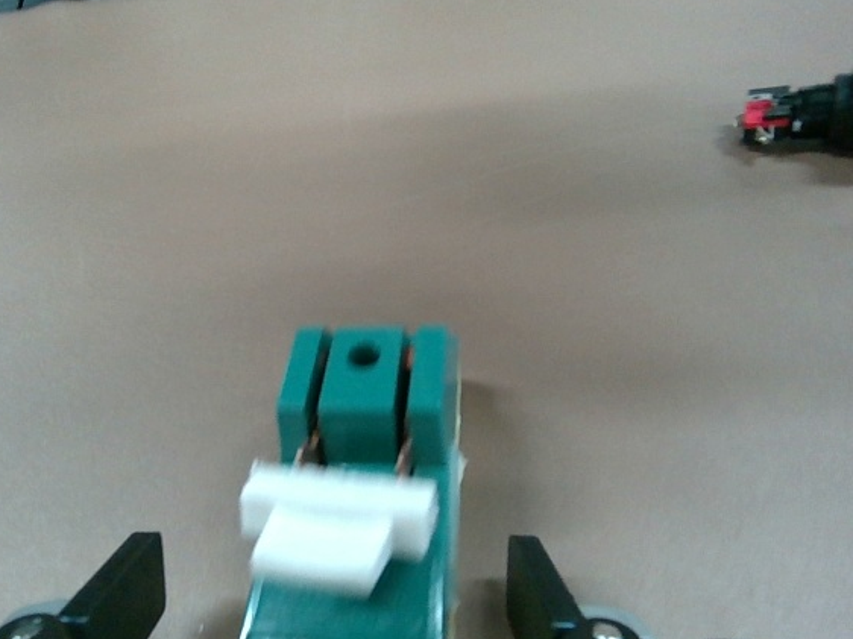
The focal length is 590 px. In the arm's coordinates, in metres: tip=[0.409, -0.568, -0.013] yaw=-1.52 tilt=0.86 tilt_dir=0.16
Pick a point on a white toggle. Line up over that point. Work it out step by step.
White toggle: at (334, 525)
Spot straight below the gripper: (335, 568)
Offset right in the image ≈ 0.010 m
Offset up in the image ≈ -0.013 m, ignoring height (the point only appears above the landing spot because of the viewpoint)
Image right, in the arm's axes = (cos(yaw), sin(yaw)) = (cos(-1.52), sin(-1.52)) = (0.051, -0.999)
Image up, in the arm's axes = (-sin(yaw), cos(yaw)) = (0.999, 0.051)
Move = offset right × image right + offset up × image up = 0.010 × (0.051, -0.999) + (-0.013) × (0.999, 0.051) = (-0.012, -0.011) m
New position = tip + move = (0.409, -0.568) + (-0.012, -0.011) = (0.397, -0.579) m
Distance to move = √((-0.012)² + (-0.011)²) = 0.016 m
Lined up already (within 0.02 m)? 0.016 < 0.02, so yes
